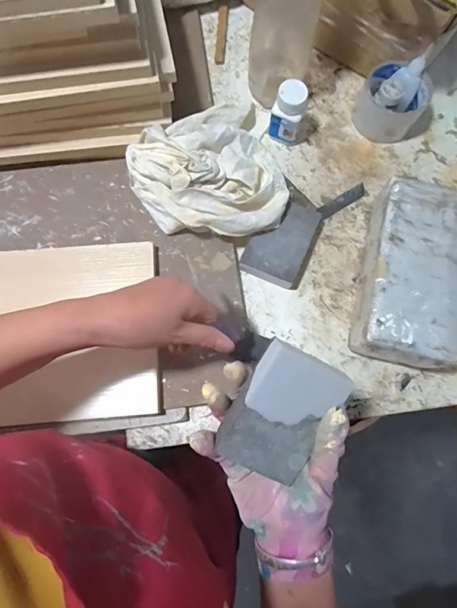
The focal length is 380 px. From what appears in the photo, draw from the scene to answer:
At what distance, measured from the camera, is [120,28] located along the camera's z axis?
1.182 ft

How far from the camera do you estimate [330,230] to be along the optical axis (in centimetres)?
49.8

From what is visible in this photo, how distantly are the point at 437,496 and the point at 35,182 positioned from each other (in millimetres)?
1405

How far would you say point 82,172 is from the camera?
19.73 inches

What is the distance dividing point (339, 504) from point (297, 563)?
4.159 ft

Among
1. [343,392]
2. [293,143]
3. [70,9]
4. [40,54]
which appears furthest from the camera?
[293,143]

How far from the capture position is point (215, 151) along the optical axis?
17.65 inches

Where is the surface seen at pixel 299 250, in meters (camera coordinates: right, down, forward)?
(0.086, -0.064, 0.462)

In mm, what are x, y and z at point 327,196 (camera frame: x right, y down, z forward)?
(132, -144, 511)

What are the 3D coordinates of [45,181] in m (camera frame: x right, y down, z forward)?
(-0.239, -0.160, 0.500)

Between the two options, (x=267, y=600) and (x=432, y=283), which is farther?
(x=432, y=283)

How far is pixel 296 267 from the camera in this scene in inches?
17.94

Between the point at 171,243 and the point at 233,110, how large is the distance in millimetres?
195

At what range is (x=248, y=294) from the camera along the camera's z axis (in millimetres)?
474

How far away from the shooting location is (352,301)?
1.556 feet

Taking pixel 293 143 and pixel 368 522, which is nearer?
pixel 293 143

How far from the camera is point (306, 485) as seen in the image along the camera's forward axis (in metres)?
0.298

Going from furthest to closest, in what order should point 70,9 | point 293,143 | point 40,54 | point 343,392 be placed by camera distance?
1. point 293,143
2. point 40,54
3. point 70,9
4. point 343,392

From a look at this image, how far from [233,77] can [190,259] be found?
295mm

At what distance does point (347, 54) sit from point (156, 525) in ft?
2.019

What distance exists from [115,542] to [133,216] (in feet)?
1.216

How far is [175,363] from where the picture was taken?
436 mm

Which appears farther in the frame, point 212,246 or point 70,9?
point 212,246
